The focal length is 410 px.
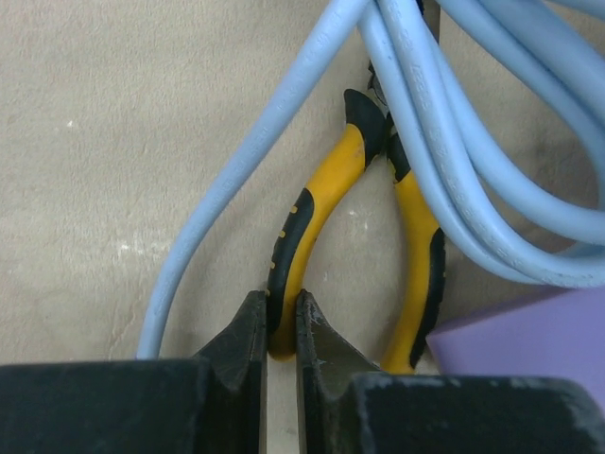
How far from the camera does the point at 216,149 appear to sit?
0.149 m

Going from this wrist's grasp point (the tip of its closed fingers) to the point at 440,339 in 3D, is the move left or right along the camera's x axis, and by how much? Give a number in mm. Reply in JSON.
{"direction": "right", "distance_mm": 45}

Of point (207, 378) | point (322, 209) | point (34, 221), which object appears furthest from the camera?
point (34, 221)

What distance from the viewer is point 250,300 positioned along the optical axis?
12.8cm

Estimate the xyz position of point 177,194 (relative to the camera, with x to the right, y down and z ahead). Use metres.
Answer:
(-0.046, -0.012, 0.151)

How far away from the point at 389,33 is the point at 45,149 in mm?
129

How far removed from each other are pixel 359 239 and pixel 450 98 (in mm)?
69

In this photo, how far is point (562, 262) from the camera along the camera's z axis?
0.095m

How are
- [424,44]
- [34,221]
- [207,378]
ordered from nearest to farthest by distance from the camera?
[207,378] → [424,44] → [34,221]

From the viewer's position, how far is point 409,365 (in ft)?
0.458

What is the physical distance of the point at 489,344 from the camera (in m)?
0.108

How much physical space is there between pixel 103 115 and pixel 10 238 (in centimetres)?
5.9

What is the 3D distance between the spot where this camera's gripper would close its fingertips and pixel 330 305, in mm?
18

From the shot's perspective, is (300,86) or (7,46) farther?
(7,46)

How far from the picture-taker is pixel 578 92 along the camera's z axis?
0.275ft

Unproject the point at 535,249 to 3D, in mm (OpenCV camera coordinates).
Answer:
(54, 5, 96)

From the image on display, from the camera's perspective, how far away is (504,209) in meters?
0.151

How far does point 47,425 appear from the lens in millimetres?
30

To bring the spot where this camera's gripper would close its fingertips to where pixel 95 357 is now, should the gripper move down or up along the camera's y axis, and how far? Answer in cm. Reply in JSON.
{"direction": "down", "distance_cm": 2.3}

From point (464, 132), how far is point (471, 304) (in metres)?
0.084

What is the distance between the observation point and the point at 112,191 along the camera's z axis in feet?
0.493

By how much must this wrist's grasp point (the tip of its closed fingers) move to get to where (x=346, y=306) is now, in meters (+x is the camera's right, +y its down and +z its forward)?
(0.023, 0.002, 0.007)

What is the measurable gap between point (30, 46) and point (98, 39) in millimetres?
25

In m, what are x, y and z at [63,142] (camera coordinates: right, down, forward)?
(-0.088, -0.031, 0.148)

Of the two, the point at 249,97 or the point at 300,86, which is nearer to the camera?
the point at 300,86
